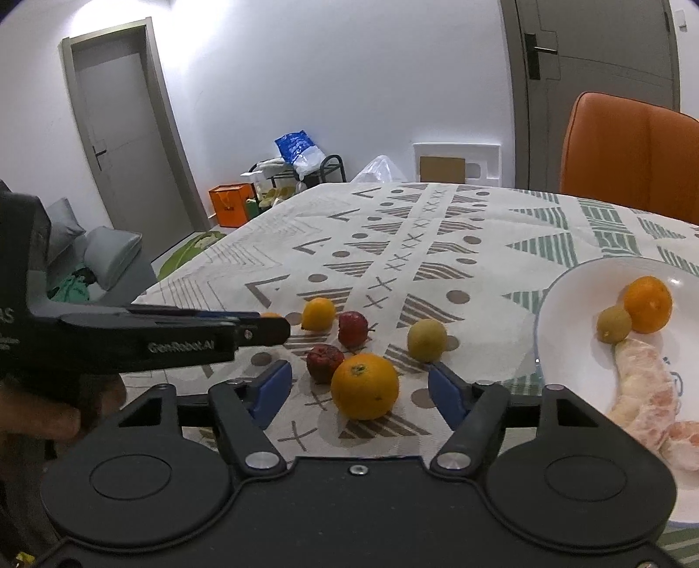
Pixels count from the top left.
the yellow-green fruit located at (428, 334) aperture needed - 2.5 centimeters.
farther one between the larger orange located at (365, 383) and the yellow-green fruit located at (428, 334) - The yellow-green fruit.
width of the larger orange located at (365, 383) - 3.7 centimeters.
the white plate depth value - 16.3 centimeters.
